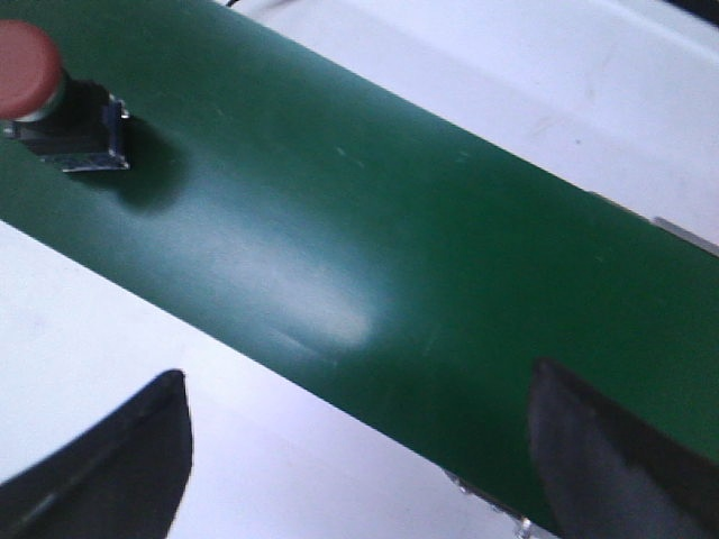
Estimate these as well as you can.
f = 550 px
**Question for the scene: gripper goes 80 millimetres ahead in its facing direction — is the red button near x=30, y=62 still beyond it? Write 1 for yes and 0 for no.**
1

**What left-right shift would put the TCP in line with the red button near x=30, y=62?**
From here, 12 centimetres left.

